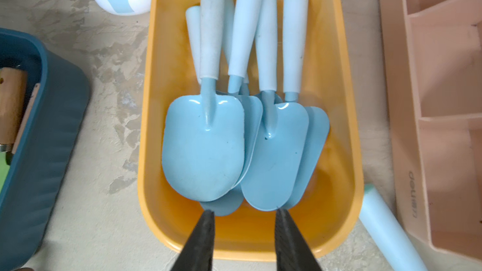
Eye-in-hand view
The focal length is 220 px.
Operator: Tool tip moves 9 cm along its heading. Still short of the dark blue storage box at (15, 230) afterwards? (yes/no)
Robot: No.
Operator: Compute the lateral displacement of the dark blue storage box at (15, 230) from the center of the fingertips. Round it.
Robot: 22 cm left.
